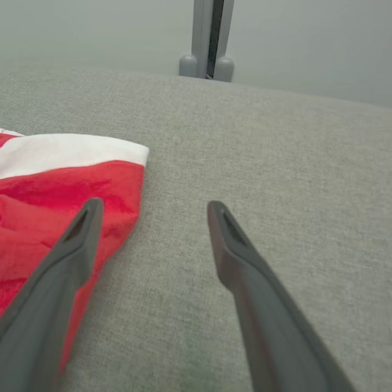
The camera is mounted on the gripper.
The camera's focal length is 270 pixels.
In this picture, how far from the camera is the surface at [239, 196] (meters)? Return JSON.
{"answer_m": 0.198}

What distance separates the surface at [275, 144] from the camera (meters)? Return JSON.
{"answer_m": 0.237}

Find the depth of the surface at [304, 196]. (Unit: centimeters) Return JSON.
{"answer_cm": 20.5}

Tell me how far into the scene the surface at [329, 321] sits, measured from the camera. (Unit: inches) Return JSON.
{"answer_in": 6.1}

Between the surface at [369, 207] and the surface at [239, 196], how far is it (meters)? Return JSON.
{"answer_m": 0.092}

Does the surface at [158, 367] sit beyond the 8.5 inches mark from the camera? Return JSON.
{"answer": false}

